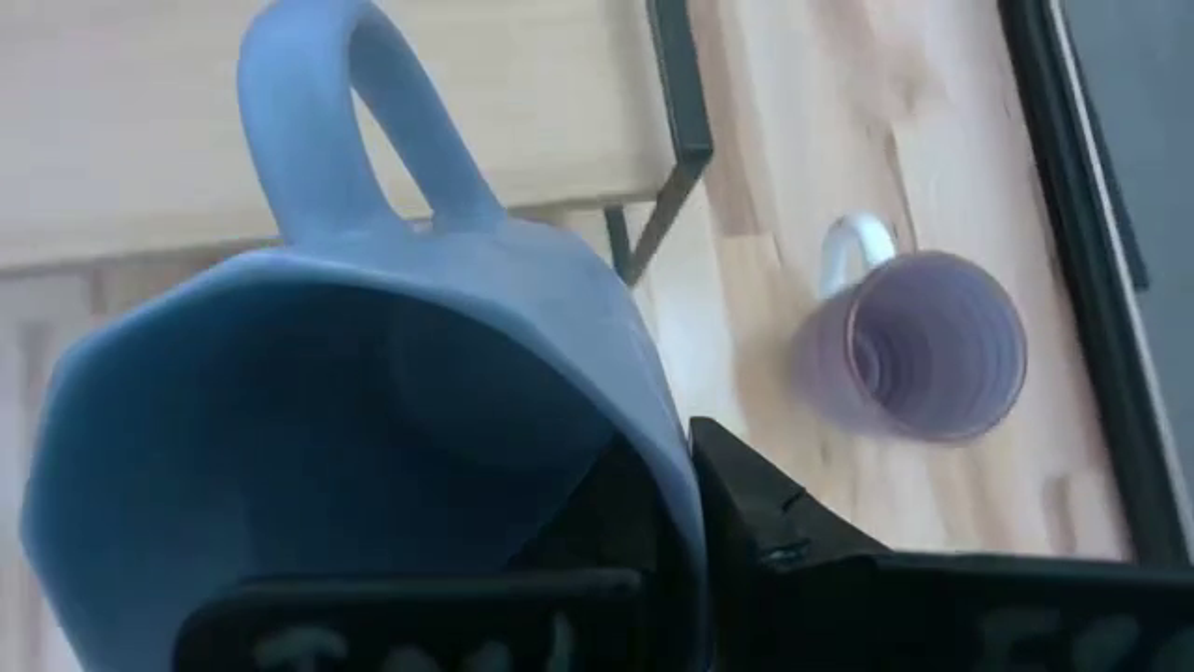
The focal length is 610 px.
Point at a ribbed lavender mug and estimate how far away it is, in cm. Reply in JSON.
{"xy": [909, 338], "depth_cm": 32.7}
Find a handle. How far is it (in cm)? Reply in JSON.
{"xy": [321, 45], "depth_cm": 8.1}
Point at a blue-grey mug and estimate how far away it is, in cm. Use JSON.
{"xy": [342, 417], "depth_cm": 12.8}
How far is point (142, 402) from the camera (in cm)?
8.6
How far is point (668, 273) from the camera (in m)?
0.366
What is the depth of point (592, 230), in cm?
36.6
